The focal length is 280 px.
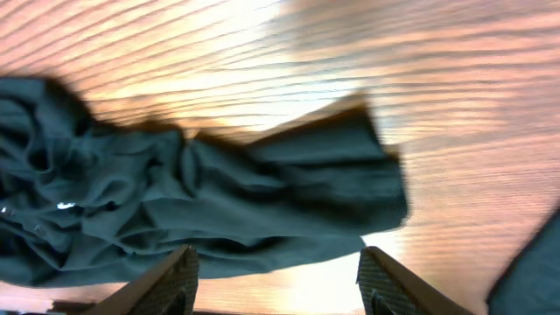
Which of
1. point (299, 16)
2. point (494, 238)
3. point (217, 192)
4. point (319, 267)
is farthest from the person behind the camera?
point (319, 267)

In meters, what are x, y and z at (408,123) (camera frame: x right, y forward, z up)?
(0.087, 0.189, 0.022)

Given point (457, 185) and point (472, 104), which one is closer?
point (472, 104)

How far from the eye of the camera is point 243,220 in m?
0.232

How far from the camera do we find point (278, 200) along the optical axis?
21.7 cm

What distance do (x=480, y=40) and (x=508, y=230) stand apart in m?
0.169

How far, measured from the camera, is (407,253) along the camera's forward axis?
10.80 inches

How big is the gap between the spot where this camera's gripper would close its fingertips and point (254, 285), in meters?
0.304

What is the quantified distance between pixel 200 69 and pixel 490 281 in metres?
0.333

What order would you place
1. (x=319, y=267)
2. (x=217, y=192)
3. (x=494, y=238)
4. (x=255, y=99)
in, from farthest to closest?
(x=319, y=267), (x=494, y=238), (x=217, y=192), (x=255, y=99)

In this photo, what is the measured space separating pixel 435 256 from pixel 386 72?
197mm

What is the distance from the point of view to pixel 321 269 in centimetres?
31.7

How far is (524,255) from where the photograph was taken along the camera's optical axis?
0.808 ft

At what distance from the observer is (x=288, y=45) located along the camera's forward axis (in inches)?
6.73

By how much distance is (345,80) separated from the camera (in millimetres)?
179

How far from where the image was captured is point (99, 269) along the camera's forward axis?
324 millimetres

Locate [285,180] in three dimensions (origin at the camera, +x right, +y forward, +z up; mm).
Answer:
(6, 218, -19)

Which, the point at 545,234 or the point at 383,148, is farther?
the point at 545,234

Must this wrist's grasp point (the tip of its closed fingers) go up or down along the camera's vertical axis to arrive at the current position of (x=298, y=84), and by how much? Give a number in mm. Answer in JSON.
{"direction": "up", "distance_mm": 82}

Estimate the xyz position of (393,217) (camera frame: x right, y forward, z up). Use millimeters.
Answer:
(87, 213, -46)

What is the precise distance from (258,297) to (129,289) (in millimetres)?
362

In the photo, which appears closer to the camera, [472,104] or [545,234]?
[472,104]

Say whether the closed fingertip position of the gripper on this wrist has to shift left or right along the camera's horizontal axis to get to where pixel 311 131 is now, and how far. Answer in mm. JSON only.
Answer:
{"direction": "right", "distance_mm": 24}

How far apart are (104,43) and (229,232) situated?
169 mm

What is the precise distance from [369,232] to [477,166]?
0.293 ft

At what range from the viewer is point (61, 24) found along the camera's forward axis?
187mm

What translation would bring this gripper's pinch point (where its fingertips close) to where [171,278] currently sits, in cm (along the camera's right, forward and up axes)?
(-2.8, -2.0, 0.2)
